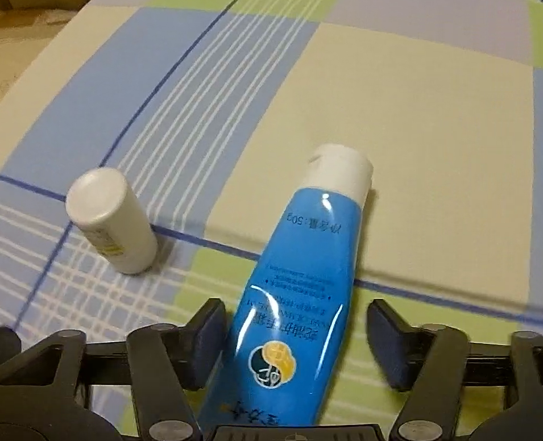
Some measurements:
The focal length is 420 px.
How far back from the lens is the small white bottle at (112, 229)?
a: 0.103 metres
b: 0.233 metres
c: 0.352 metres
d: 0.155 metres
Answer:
d: 0.155 metres
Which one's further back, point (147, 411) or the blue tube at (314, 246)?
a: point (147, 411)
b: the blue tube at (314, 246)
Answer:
b: the blue tube at (314, 246)
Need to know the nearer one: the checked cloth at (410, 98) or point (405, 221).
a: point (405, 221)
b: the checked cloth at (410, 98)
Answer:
a: point (405, 221)
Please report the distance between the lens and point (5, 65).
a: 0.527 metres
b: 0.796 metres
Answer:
b: 0.796 metres
